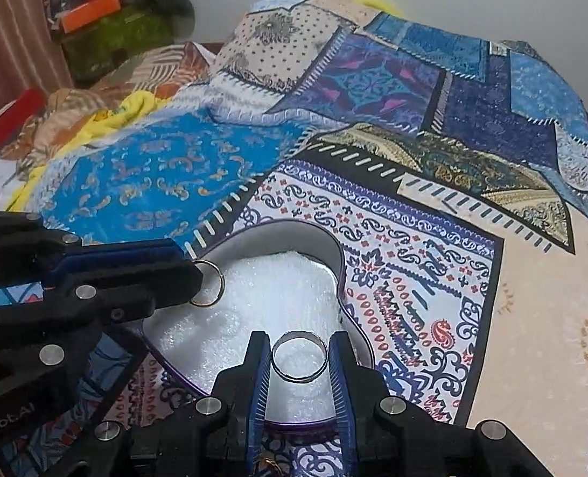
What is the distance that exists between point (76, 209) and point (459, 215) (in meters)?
0.30

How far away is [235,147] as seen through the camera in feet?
0.96

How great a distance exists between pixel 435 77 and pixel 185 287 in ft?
1.76

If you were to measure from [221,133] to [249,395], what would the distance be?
0.992 ft

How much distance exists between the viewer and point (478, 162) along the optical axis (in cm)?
27.2

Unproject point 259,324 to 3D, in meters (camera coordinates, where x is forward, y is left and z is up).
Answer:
(0.143, 0.015, -0.038)

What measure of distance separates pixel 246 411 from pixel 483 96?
1.930 ft

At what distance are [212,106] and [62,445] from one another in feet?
1.31

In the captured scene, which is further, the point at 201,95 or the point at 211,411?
the point at 201,95

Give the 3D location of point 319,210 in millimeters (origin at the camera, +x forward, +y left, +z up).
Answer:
(214, -16, 18)

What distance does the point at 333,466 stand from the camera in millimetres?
117

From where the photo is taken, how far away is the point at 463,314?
0.555 feet

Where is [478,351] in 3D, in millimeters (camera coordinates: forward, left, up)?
(153, -100, -60)

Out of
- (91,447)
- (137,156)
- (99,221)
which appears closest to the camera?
(91,447)

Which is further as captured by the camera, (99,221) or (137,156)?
(137,156)

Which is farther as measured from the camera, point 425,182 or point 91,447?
point 425,182

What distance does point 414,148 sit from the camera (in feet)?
0.87

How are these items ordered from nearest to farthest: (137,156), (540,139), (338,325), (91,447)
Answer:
(91,447) → (338,325) → (137,156) → (540,139)

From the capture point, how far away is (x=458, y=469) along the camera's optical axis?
2.27 inches

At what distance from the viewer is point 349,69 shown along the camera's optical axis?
475 mm

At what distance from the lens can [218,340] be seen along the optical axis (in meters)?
0.13

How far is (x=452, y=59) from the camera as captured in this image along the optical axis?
533 mm

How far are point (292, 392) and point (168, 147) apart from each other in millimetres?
242
